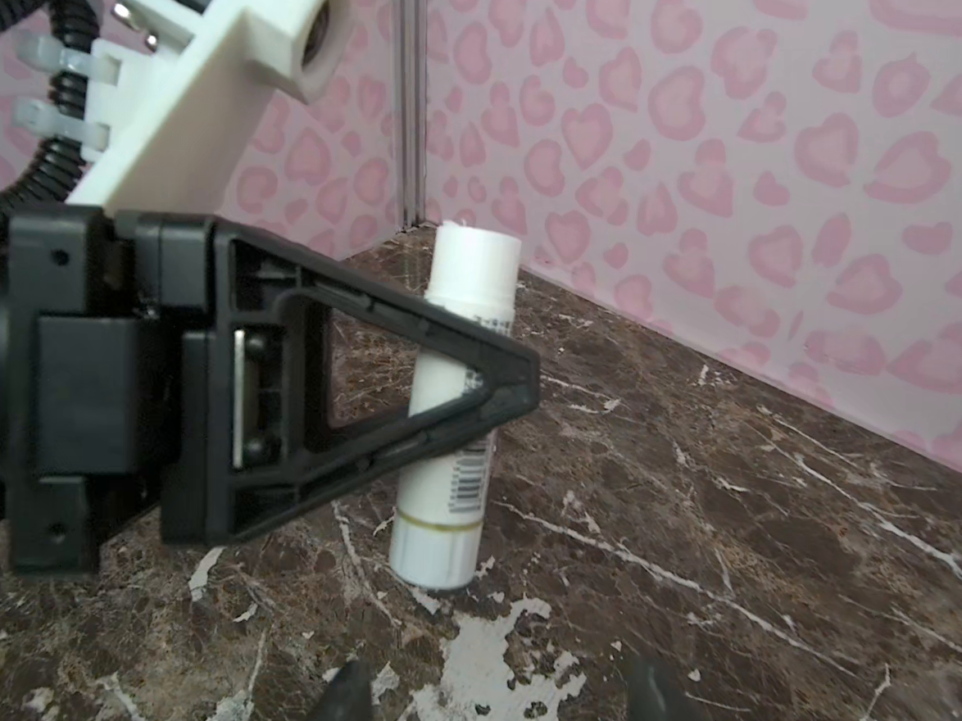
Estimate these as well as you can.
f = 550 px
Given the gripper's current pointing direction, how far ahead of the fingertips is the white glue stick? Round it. approximately 4 cm
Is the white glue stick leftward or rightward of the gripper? left
